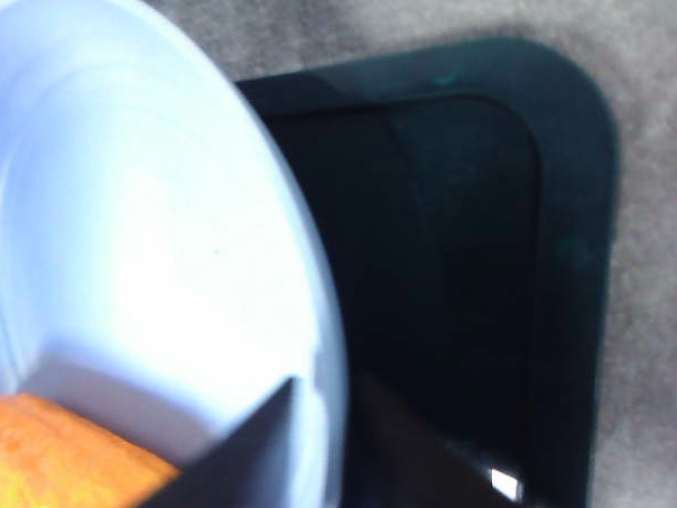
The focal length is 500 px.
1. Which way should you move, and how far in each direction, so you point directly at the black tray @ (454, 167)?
1.0 inches right, 2.1 inches up.
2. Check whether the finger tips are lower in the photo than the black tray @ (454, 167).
Yes.
